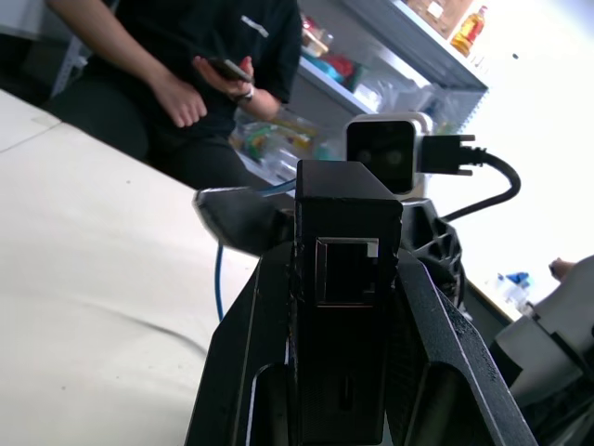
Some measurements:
In terms of distance to the camera, between the surface at (128, 356) and the surface at (397, 178) the larger belongs to the surface at (128, 356).
The range offset of the surface at (575, 267) beyond the surface at (404, 269) is 23.7 centimeters.
The scene depth at the surface at (542, 425) is 29.4 centimeters.
From the lens, the surface at (315, 401) is about 8.1 centimeters away.
The surface at (251, 91) is at a depth of 90.9 centimeters.
